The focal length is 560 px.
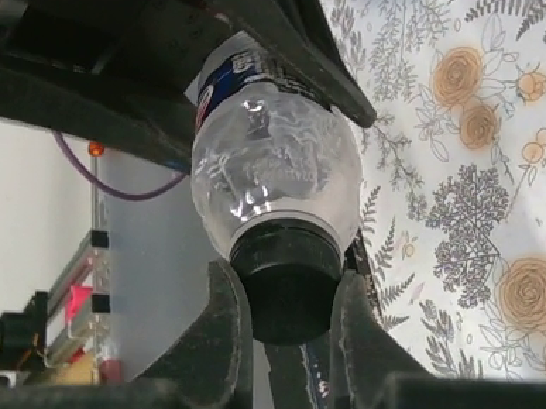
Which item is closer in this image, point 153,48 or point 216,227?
point 216,227

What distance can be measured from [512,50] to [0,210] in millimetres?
2665

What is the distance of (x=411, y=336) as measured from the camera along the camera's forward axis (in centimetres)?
34.9

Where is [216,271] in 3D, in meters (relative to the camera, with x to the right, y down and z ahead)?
(-0.013, 0.015, 0.129)

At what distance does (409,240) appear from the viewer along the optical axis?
36.3 cm

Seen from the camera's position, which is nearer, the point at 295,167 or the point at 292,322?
the point at 292,322

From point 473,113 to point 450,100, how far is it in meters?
0.022

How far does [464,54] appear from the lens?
0.347 meters

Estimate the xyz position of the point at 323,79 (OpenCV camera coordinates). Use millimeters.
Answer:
(18, -43, 193)

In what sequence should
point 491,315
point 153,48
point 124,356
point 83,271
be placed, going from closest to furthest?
point 153,48, point 491,315, point 124,356, point 83,271

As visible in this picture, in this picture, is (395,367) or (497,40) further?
(497,40)

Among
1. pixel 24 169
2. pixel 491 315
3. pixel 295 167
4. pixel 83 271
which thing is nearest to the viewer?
pixel 295 167

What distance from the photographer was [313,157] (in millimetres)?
166

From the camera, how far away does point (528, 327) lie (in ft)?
0.930

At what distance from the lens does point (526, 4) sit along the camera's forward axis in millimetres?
315

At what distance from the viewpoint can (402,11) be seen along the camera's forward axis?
40.2 cm

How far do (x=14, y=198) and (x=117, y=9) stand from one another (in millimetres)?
2692

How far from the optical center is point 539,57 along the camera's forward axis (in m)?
0.302

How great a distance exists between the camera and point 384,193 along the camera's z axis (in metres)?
0.389

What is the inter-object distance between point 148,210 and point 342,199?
0.622 m

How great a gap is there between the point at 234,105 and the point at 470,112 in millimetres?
207

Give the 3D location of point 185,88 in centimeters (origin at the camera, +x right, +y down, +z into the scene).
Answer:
(-3.9, -5.2, 25.1)

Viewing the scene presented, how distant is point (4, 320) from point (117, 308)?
1.174 ft
